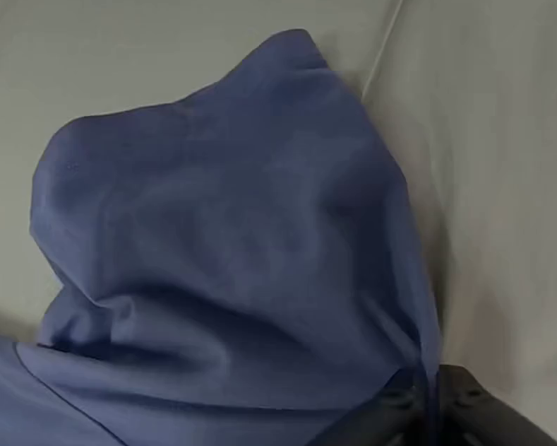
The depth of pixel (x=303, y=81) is 14.6 centimeters.
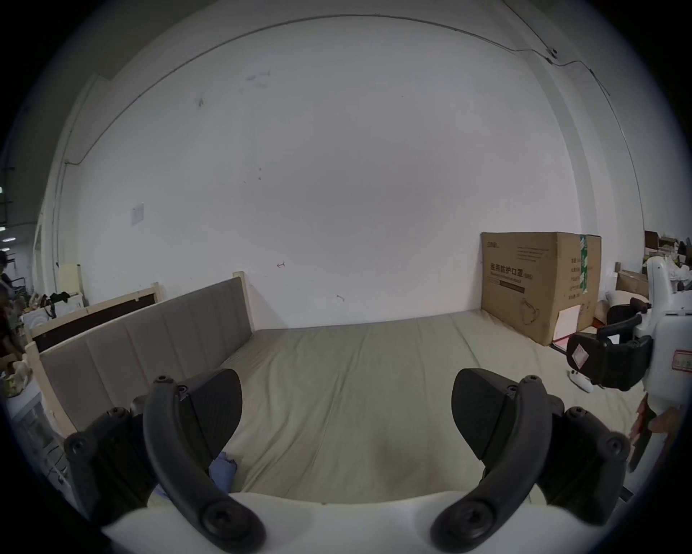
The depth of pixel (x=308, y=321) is 122.3 centimeters.
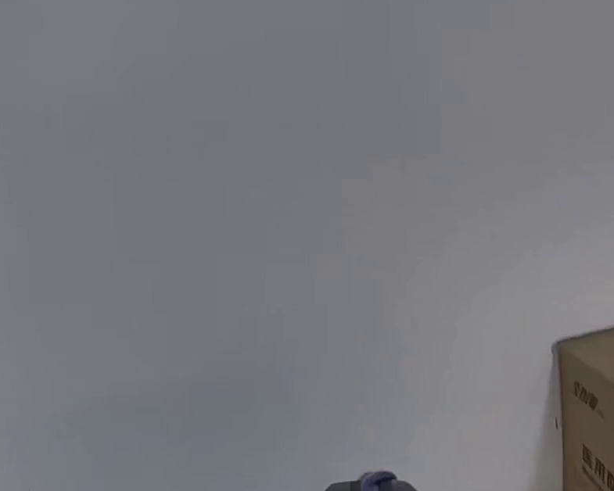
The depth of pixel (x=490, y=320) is 77.3 centimeters.
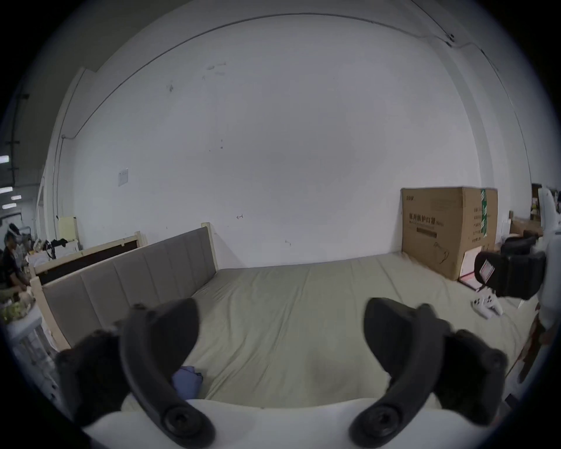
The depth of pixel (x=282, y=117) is 105.1 centimeters.
